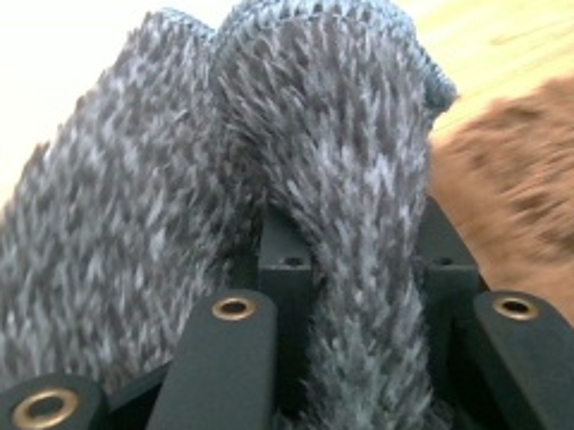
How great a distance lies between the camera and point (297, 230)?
0.09 metres

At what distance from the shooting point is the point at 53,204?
114 millimetres

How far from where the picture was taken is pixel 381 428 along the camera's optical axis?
74mm

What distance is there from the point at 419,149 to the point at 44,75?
10.17 inches

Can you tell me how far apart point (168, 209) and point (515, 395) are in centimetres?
8.3

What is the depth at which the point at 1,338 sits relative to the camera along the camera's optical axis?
0.10 metres

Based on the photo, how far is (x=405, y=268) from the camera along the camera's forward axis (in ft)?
0.27

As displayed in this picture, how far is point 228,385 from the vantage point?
60 mm

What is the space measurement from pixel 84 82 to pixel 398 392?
26.7 centimetres

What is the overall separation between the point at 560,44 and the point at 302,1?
1.128ft

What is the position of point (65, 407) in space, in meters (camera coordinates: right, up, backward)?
(-0.026, -0.023, -0.061)

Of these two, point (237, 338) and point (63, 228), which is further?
point (63, 228)

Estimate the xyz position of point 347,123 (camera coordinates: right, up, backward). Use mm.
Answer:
(11, 16, -92)

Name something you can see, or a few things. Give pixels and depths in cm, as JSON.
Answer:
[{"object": "grey knit garment", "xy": [333, 192], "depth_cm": 8.8}]

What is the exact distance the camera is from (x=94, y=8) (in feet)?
1.07

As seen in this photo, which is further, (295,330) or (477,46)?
(477,46)

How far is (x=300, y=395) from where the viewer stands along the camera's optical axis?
0.272 ft

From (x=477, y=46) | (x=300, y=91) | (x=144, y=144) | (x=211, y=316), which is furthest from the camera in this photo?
(x=477, y=46)
